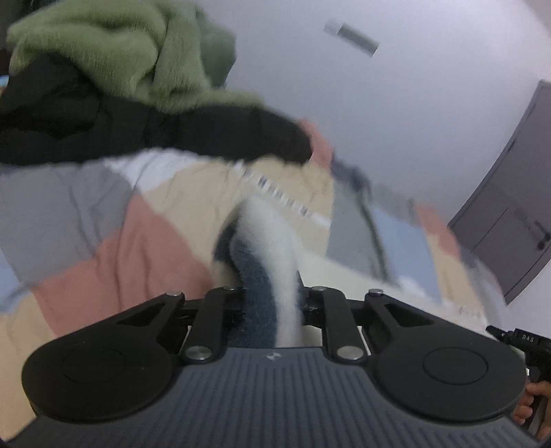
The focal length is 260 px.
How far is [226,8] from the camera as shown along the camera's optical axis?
1262 mm

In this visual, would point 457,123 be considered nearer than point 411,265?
No

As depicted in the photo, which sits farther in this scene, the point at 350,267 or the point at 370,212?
the point at 370,212

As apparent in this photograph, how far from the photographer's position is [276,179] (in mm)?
470

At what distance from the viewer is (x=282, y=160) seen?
0.537m

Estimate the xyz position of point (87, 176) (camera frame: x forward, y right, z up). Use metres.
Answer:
(0.250, -0.233, 0.050)

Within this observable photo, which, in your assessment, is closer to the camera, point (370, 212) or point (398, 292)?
point (398, 292)

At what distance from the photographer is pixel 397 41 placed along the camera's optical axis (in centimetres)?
121.4

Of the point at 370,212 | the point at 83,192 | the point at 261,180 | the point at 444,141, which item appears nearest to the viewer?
the point at 83,192

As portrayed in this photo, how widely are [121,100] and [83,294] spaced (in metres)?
0.266

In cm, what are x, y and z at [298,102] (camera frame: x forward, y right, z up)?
(155.4, 14.1, 75.2)

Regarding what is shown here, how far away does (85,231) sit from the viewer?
0.207m

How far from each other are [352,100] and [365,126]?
19.2 centimetres

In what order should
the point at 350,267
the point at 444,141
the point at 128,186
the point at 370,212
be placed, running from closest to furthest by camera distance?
the point at 128,186
the point at 350,267
the point at 370,212
the point at 444,141

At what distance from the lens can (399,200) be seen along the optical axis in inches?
27.76

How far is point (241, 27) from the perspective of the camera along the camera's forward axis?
4.373 feet

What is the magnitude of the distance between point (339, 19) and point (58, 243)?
1748 mm

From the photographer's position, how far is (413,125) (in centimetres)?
147.3

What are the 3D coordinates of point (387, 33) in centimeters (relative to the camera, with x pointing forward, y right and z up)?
(120.3, 70.5, 116.8)

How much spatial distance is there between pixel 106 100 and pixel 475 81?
201.4 cm

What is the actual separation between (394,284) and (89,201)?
46.1 cm

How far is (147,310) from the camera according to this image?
83mm

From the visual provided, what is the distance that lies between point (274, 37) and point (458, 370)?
176.7 centimetres
